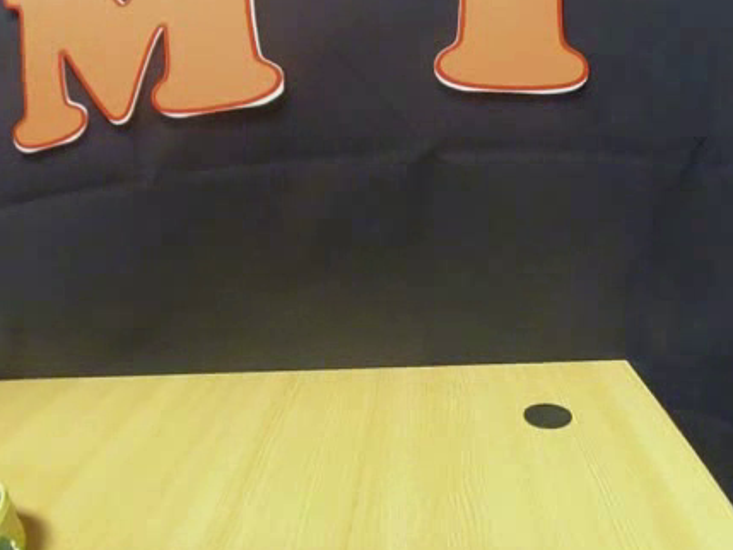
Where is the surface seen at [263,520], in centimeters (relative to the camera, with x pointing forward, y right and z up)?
(41.6, -9.1, -23.1)

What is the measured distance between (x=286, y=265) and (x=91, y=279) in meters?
0.273

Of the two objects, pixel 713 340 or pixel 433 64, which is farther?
pixel 713 340

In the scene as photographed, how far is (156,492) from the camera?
0.462 meters

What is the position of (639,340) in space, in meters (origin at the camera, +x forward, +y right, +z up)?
(0.654, 0.358, -0.086)

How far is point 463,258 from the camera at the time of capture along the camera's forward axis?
63.1 cm

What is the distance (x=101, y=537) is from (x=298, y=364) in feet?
1.208

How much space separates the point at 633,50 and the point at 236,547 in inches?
26.65

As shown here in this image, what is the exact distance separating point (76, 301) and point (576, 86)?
691 millimetres

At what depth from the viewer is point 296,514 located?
1.375 ft

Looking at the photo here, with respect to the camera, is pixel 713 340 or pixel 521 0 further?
pixel 713 340

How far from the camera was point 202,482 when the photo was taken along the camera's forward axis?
0.475 meters

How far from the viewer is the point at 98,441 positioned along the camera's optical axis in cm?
56.5

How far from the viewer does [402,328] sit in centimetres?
67.6

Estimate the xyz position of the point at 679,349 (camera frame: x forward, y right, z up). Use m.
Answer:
(0.646, 0.418, -0.096)

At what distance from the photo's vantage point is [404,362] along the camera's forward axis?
697 mm

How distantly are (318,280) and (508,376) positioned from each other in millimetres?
267

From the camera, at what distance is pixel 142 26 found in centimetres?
52.7

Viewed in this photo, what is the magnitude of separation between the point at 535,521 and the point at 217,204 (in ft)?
1.649

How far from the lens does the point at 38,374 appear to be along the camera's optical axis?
2.456 feet

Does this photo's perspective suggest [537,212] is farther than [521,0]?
Yes
